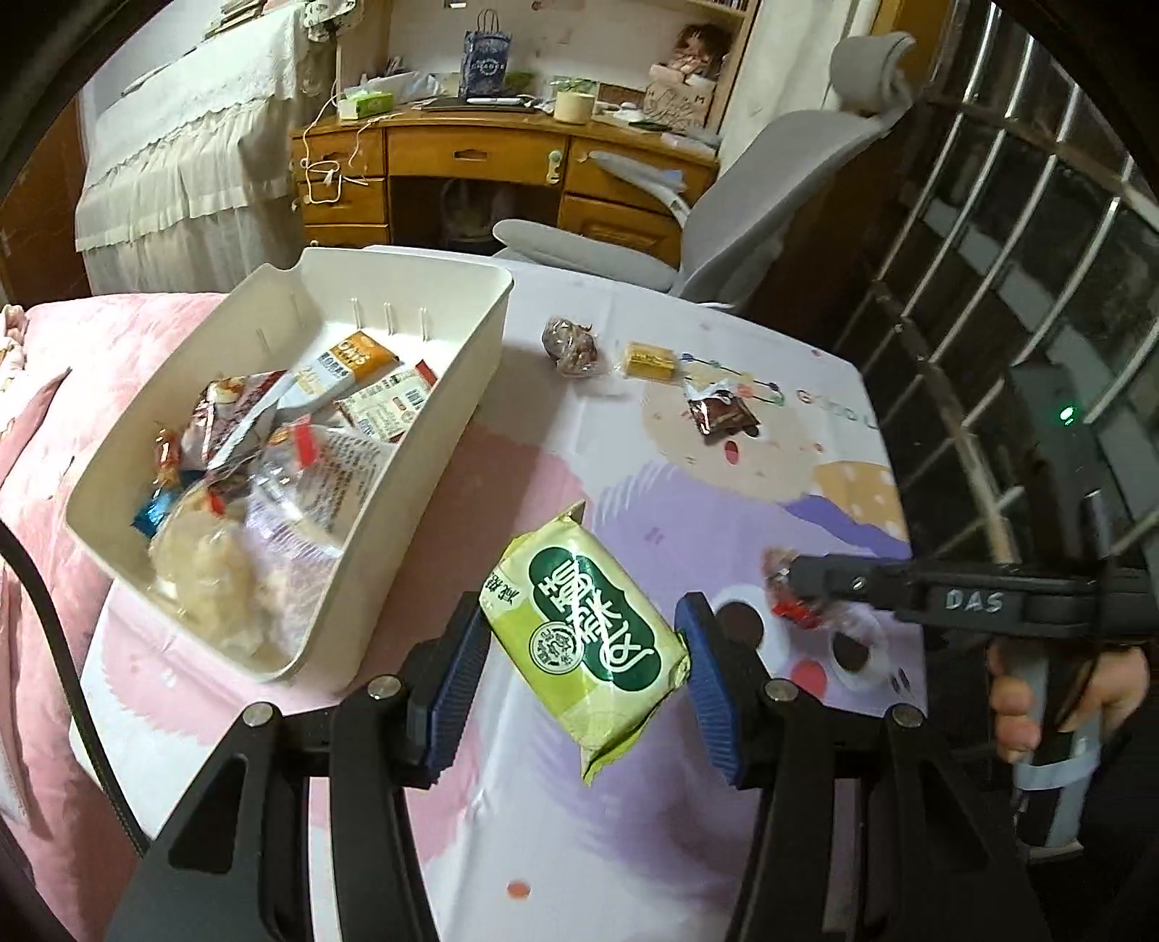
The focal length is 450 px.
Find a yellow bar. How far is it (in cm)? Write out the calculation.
Location: (650, 360)
Edge pixels: (621, 358), (678, 368)
Size in pixels = √((678 - 621)² + (368 - 358)²) = 58 px
Actual size ≈ 5.2 cm
Distance from the camera = focal length · actual size / size in pixels = 450 · 5.2 / 58 = 40.3 cm
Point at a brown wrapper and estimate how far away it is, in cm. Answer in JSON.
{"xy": [721, 415], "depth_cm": 34.9}
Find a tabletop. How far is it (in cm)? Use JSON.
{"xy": [652, 833], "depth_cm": 19.3}
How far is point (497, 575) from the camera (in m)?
0.119
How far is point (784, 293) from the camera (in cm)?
77.5
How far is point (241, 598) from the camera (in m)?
0.170
